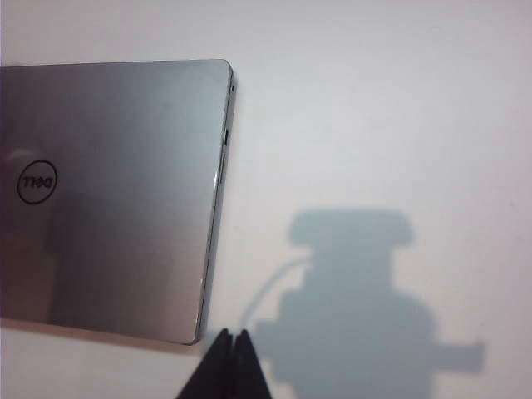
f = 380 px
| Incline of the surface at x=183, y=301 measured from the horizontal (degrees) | 0 |
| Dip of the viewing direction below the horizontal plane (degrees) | 72 |
